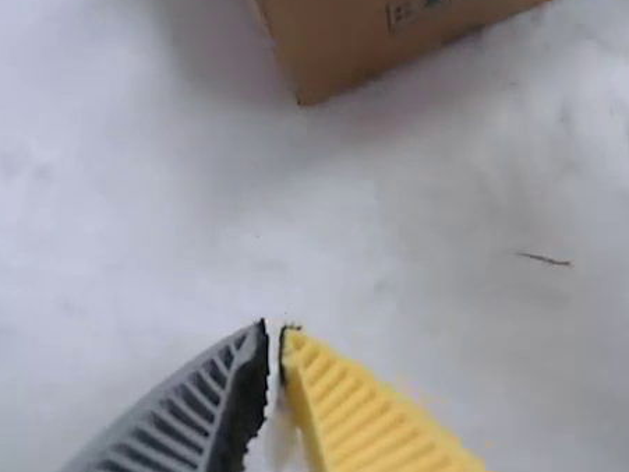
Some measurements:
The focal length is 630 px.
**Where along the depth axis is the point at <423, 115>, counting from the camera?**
about 18.7cm

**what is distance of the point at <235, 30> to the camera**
about 21.3cm

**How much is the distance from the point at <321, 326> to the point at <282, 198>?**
about 4.0cm

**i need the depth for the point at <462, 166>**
about 17.8cm

